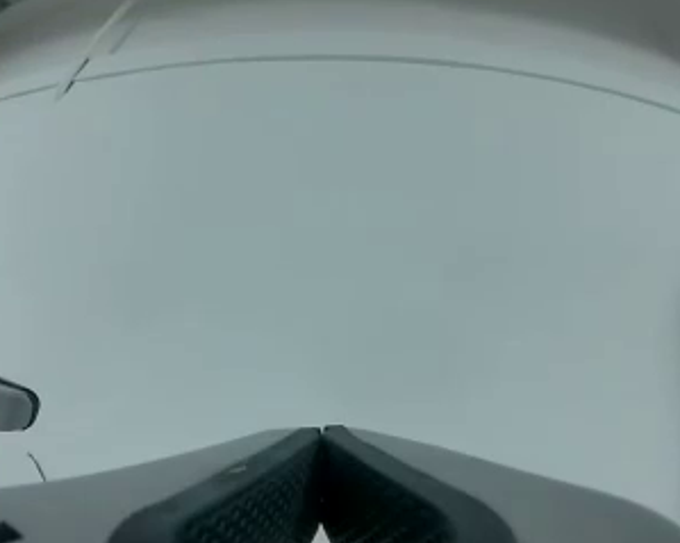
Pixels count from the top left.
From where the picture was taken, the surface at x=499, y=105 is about 82 cm away.
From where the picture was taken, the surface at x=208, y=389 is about 56 cm away.
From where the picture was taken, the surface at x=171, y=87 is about 93 cm away.
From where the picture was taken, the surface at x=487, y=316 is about 59 cm away.
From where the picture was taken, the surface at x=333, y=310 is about 61 cm away.
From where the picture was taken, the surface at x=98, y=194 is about 76 cm away.
